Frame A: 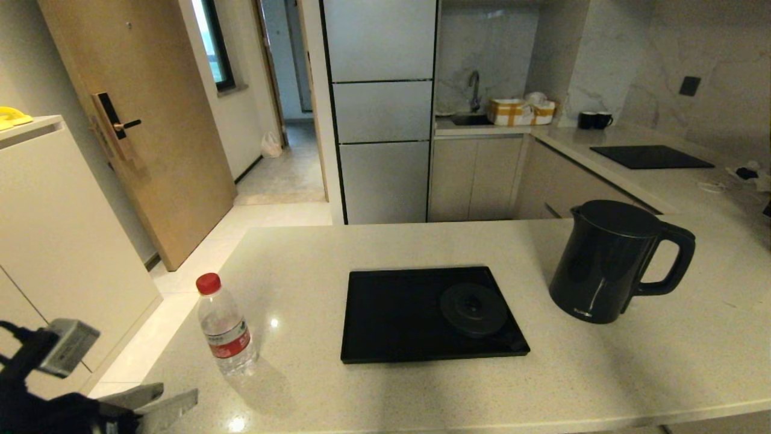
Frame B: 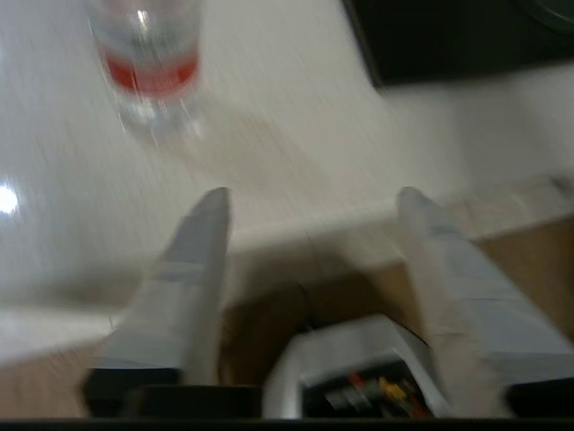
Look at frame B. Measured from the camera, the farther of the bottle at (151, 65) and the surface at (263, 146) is the surface at (263, 146).
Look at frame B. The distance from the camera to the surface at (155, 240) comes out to 29.8 cm.
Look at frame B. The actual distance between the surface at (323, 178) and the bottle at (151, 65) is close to 17.0 cm.
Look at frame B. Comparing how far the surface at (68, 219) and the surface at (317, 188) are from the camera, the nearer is the surface at (68, 219).
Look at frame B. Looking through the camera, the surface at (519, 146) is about 41.0 cm away.
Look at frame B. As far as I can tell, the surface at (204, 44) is 35.9 cm from the camera.
